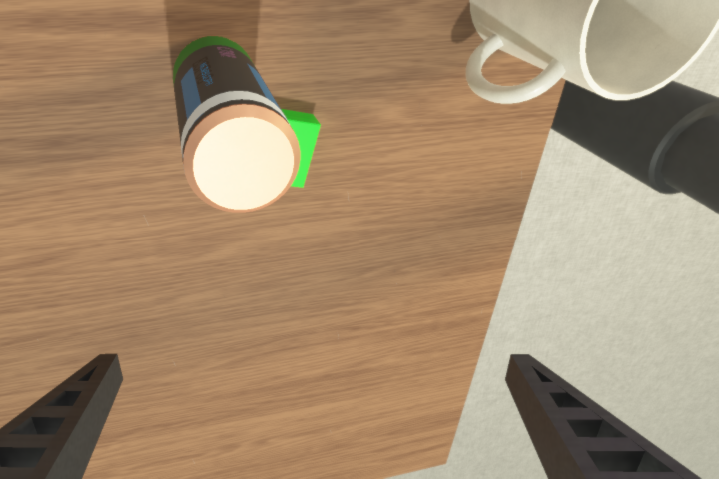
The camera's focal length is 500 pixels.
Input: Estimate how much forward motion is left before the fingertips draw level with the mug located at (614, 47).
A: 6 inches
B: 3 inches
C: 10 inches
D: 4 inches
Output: C
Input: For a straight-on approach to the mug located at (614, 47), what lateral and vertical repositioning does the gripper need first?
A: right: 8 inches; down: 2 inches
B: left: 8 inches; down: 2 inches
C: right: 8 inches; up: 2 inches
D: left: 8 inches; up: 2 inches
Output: C
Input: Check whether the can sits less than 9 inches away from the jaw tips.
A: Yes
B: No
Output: A
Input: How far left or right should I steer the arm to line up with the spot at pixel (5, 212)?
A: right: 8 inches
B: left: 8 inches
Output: B
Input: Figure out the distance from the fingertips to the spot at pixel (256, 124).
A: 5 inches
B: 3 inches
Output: A
